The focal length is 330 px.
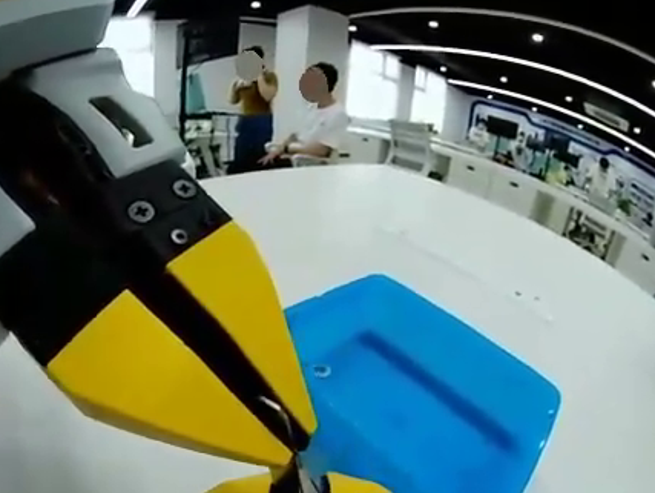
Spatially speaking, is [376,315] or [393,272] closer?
[376,315]

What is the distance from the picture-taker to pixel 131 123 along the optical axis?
75 millimetres

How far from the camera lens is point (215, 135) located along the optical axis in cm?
214.1

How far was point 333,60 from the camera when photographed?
3.646m

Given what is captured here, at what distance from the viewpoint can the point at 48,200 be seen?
0.052 metres

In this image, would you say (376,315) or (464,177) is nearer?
(376,315)

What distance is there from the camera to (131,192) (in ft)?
0.209

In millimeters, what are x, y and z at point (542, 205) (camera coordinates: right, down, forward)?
(1815, -449, 2316)

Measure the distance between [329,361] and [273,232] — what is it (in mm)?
263

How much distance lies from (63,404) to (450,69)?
6.684m

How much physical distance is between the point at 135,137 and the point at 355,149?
3220mm

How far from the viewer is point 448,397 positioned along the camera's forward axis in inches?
8.18

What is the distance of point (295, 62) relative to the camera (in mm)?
3461

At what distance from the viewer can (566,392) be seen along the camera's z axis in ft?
0.732

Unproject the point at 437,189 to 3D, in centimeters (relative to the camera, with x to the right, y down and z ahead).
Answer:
(31.6, -17.3, 89.2)

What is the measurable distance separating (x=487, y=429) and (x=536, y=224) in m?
0.783

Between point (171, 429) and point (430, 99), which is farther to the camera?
point (430, 99)

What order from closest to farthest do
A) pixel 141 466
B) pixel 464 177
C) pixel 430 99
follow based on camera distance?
pixel 141 466 → pixel 464 177 → pixel 430 99

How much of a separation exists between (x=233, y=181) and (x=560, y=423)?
28.76 inches

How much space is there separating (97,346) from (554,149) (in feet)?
19.010

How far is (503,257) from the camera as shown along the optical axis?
0.496m

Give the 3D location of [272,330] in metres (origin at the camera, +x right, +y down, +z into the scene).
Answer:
(-0.011, 0.017, 0.065)

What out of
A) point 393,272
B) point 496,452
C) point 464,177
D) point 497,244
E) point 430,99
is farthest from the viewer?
point 430,99
